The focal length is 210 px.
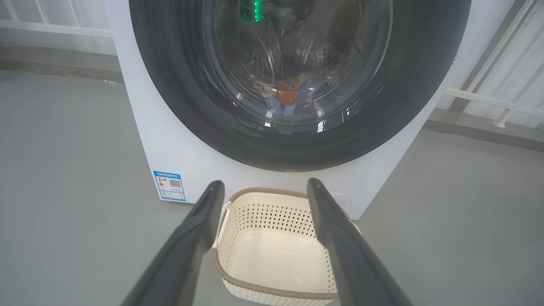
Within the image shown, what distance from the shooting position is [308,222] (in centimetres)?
55.2

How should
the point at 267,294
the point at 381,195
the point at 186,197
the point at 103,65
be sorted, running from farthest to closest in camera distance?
the point at 103,65 → the point at 381,195 → the point at 186,197 → the point at 267,294

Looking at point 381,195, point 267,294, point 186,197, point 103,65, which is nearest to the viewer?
point 267,294

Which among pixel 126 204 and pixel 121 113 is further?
pixel 121 113

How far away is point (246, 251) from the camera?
52.5cm

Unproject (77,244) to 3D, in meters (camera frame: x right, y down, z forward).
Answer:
(-0.455, 0.223, 0.463)

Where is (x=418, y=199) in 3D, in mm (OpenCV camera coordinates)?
(517, 181, 732)

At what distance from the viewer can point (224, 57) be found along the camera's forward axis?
372mm

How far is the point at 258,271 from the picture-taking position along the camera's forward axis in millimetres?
489

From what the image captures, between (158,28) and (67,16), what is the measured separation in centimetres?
118.1

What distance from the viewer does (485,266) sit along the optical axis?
548 mm

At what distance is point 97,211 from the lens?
1.760 ft

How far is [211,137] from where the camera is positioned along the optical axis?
402 millimetres

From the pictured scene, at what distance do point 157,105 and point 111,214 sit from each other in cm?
35.6

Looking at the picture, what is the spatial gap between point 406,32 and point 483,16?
0.134m

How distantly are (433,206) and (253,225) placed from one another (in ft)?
2.067

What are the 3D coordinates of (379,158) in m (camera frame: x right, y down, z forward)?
(0.242, 0.023, 0.473)

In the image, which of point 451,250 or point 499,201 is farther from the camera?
point 499,201

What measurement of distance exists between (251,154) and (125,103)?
2.683ft

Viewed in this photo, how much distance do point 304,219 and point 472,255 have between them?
50.7cm

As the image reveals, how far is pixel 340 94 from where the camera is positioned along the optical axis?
1.336 feet

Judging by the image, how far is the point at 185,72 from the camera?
339mm
